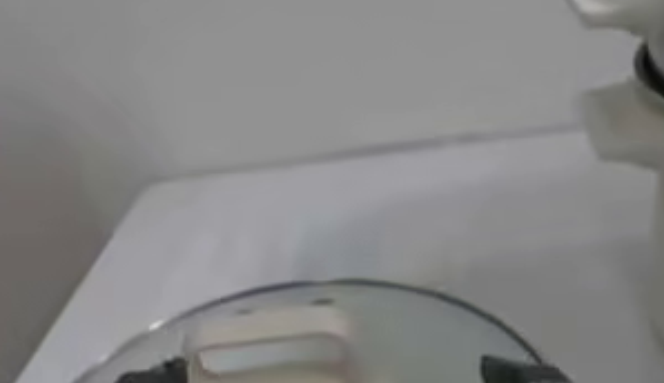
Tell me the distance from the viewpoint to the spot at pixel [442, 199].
599 millimeters.
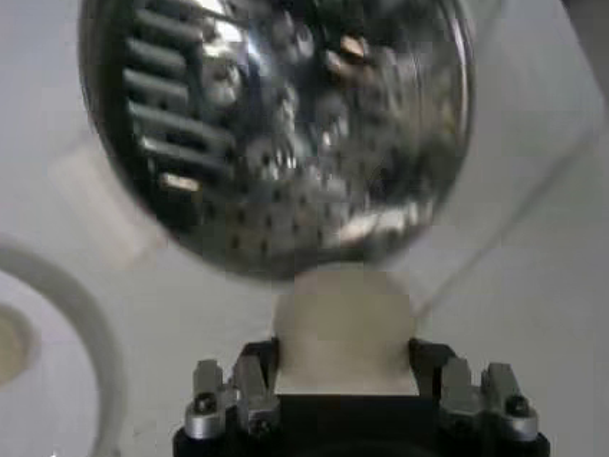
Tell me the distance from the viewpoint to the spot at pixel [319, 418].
150 millimeters.
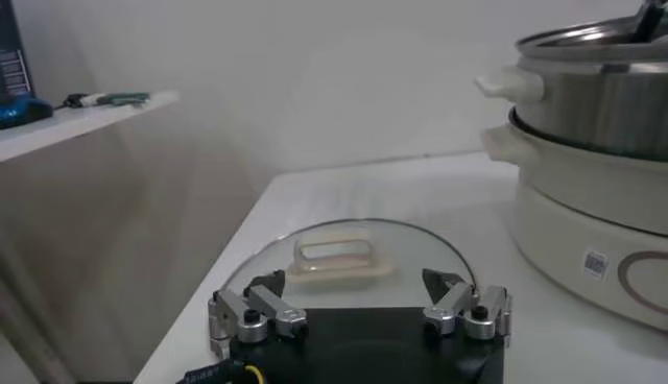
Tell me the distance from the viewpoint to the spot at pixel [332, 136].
696 millimeters.
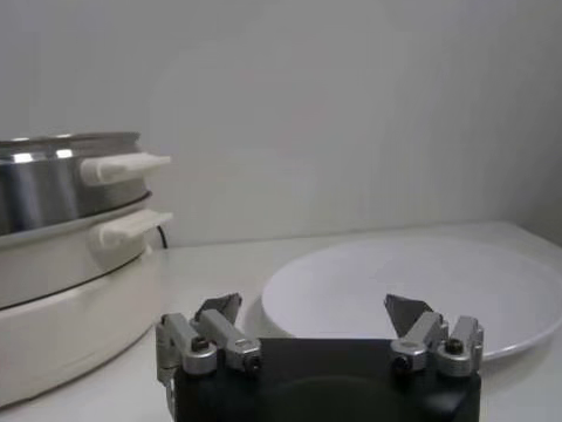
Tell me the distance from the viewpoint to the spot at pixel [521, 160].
687 millimeters.
